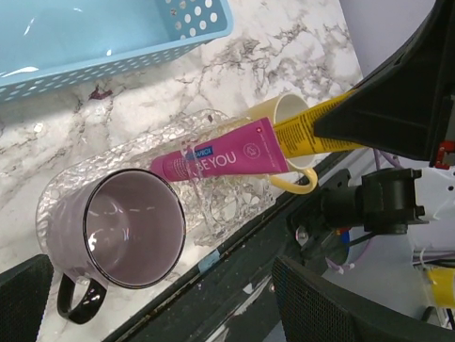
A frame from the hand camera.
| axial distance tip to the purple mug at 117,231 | 13.3 cm |
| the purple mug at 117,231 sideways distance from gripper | 5.1 cm left |
